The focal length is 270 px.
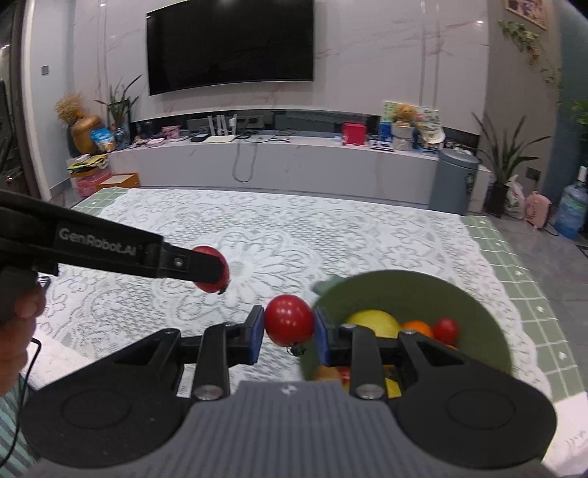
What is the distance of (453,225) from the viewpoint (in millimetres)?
534

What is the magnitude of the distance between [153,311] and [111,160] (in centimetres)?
208.2

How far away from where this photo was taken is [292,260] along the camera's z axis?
432 mm

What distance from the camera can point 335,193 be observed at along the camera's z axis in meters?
1.665

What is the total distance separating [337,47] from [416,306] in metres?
1.730

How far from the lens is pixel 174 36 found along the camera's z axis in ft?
4.477

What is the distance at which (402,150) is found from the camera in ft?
5.069

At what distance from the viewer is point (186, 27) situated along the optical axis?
1.325 meters

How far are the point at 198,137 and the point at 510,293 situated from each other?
1876mm

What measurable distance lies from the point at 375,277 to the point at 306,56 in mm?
1625

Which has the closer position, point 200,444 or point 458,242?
point 200,444

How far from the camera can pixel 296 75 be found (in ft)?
4.788

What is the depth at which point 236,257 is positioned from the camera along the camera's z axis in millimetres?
436

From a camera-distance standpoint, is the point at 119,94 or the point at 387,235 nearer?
the point at 387,235

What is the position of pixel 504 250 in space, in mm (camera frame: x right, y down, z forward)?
(451, 6, 453)

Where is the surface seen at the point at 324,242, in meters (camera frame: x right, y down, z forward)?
(0.059, -0.009, 0.475)

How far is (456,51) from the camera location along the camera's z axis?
3.972 feet

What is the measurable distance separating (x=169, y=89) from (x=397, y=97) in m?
1.569

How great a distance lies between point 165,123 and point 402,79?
1802 mm

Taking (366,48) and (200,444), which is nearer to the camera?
(200,444)

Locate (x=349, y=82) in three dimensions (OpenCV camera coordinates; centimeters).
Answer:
(38.0, -105.0, 150.3)

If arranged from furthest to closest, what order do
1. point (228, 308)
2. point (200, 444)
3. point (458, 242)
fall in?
point (458, 242)
point (228, 308)
point (200, 444)

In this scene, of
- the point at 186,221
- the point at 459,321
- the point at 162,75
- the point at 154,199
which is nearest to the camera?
the point at 459,321
